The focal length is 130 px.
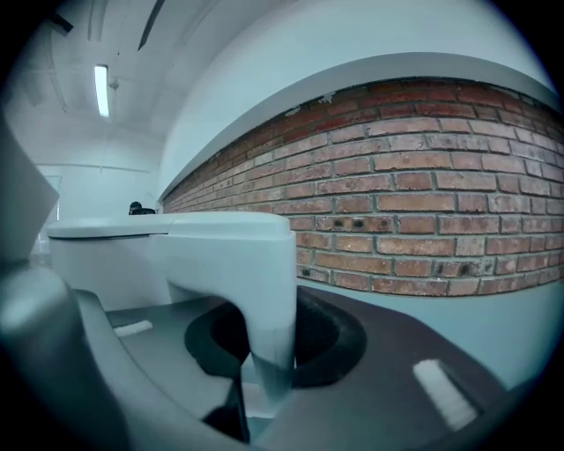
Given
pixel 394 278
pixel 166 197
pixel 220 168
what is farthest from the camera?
pixel 166 197

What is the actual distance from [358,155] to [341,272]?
0.36 m

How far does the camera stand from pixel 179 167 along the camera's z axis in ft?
3.26

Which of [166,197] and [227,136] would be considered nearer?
[227,136]

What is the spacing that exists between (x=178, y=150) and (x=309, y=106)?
1405 mm

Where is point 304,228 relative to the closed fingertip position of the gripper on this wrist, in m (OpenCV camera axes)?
(0.082, -0.028, 0.337)

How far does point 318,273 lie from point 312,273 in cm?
2.2

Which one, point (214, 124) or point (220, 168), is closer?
point (214, 124)

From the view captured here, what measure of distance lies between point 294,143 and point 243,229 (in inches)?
19.75

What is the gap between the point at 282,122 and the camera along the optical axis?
491mm

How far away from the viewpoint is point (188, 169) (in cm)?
95.1

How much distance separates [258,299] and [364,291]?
395 millimetres

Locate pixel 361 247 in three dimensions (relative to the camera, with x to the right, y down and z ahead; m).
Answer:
(0.224, 0.076, 0.338)

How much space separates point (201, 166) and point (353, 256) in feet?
3.99

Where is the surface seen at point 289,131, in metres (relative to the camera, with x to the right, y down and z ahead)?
(0.028, -0.360, 0.473)

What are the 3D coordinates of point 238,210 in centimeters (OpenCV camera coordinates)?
(-22.2, -5.2, 65.0)

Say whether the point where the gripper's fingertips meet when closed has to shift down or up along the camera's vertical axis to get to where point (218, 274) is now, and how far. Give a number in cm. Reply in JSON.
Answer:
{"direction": "up", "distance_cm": 2.4}

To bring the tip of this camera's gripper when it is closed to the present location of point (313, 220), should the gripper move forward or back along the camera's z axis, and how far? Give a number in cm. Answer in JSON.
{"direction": "forward", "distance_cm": 31.9}

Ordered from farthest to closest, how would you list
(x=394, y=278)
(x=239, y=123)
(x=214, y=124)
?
1. (x=214, y=124)
2. (x=239, y=123)
3. (x=394, y=278)

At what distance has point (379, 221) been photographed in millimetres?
311

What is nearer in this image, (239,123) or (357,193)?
(357,193)

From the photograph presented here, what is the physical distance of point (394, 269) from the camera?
281 millimetres

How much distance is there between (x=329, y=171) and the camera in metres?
0.39

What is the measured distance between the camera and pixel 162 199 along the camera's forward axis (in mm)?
2158

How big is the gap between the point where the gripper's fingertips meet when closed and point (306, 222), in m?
0.35

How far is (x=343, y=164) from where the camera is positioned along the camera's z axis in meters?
0.37

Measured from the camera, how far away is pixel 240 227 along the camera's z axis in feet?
0.23
